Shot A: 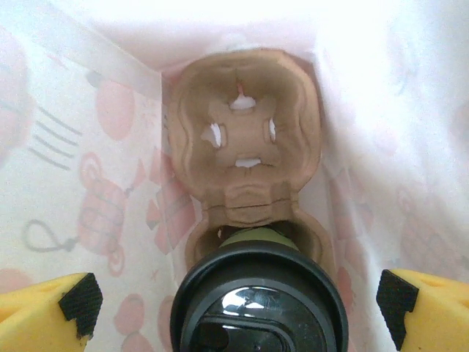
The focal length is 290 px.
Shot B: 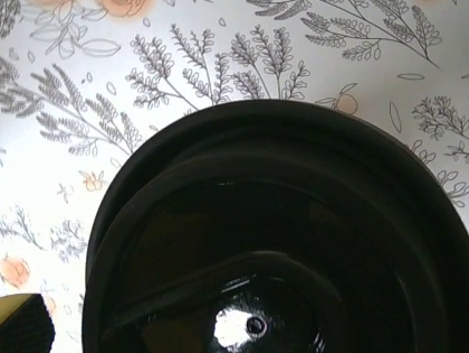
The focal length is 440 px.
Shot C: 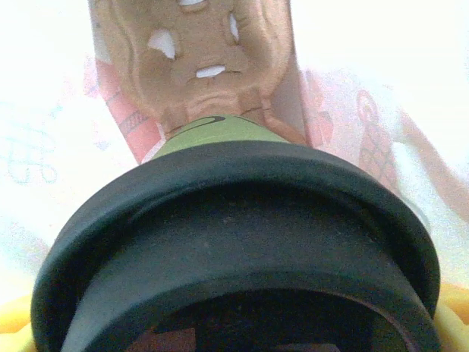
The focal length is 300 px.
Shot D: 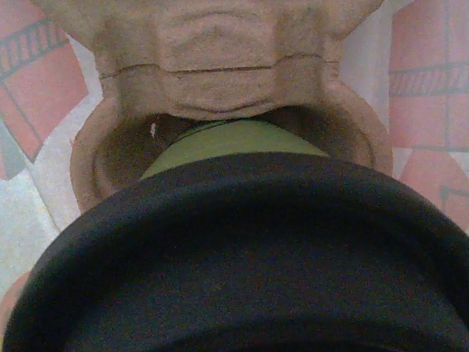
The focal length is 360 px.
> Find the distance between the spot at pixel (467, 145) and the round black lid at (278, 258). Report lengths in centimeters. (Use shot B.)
13.4 centimetres or so.
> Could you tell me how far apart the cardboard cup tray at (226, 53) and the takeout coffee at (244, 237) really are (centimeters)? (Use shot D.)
That's roughly 6.6 centimetres.
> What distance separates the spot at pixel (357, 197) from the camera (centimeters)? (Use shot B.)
I'd say 8.2 centimetres.
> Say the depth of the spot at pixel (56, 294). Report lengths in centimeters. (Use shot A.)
Estimated at 7.4 centimetres.
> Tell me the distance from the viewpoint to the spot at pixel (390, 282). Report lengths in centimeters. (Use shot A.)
Somewhere near 8.8 centimetres.
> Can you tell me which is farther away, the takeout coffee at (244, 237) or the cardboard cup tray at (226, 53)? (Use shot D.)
I think the cardboard cup tray.
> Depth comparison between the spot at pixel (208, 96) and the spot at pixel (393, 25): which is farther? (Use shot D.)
I'd go with the spot at pixel (393, 25).
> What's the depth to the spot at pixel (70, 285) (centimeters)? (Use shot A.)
8.0 centimetres.
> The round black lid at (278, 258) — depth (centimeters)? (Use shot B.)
That's 8.9 centimetres.
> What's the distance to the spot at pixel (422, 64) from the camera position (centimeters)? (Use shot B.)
That's 18.1 centimetres.
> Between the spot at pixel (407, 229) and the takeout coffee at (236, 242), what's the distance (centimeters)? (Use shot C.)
Somewhere around 3.7 centimetres.
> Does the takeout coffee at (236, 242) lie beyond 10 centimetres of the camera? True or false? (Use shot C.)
False
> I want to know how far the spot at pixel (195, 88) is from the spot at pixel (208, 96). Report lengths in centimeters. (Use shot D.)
~0.4 centimetres
